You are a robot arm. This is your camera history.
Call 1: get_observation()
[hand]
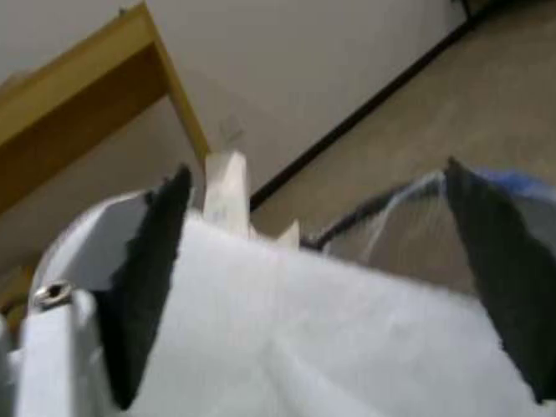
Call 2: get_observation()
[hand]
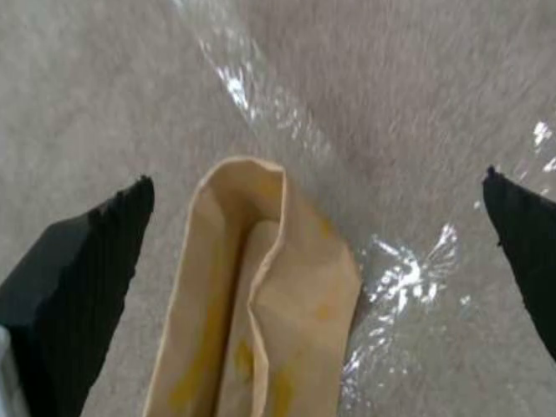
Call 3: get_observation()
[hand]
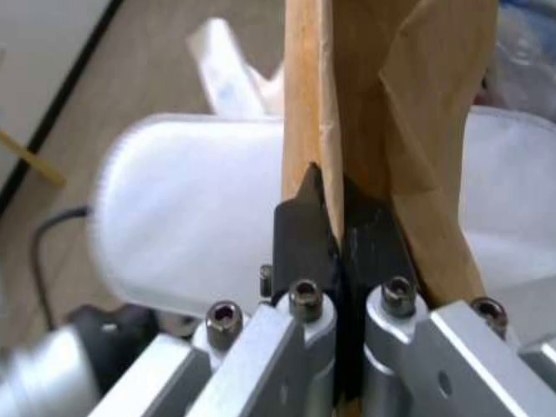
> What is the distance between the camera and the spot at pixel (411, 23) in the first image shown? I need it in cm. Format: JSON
{"estimate_cm": 216}
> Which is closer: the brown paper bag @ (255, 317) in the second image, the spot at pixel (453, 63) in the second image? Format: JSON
{"estimate": "brown paper bag @ (255, 317) in the second image"}
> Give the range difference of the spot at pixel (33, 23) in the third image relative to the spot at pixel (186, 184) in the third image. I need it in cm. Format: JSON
{"estimate_cm": 154}
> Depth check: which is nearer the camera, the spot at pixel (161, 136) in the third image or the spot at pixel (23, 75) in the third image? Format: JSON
{"estimate": "spot at pixel (161, 136) in the third image"}
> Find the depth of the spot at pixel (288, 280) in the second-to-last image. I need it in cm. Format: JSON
{"estimate_cm": 29}
